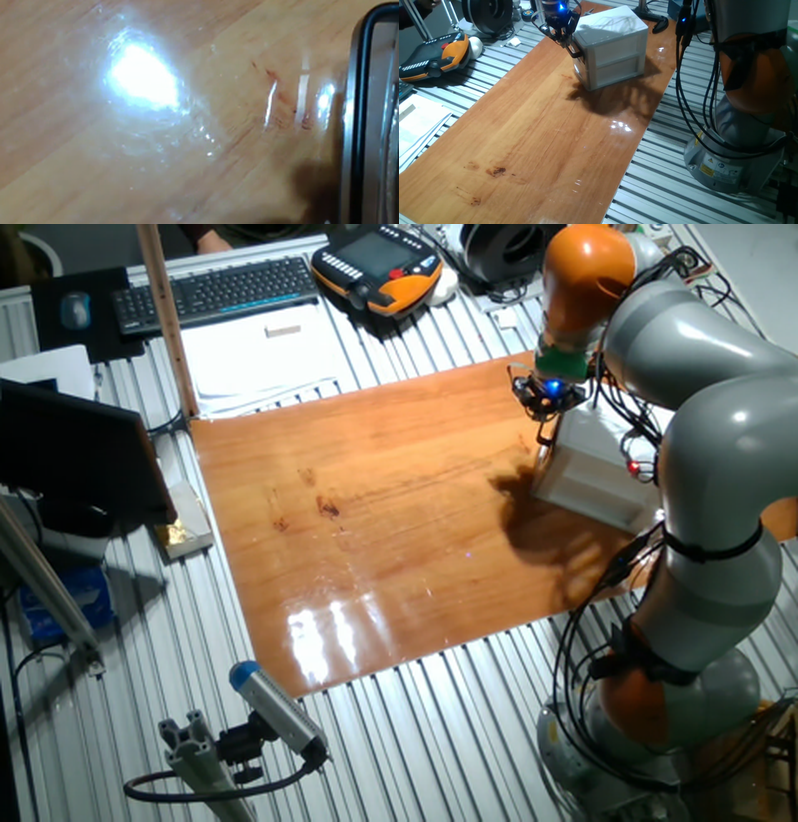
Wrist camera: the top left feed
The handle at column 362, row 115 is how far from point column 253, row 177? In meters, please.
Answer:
The distance is about 0.170 meters.
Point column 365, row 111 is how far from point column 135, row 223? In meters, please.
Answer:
The distance is about 0.213 meters.
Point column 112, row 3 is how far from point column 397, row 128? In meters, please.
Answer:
The distance is about 0.222 meters.
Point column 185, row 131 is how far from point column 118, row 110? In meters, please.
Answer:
The distance is about 0.049 meters.
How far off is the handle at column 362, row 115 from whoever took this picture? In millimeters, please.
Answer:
The camera is 237 millimeters from the handle at column 362, row 115.
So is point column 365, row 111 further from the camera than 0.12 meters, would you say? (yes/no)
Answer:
yes
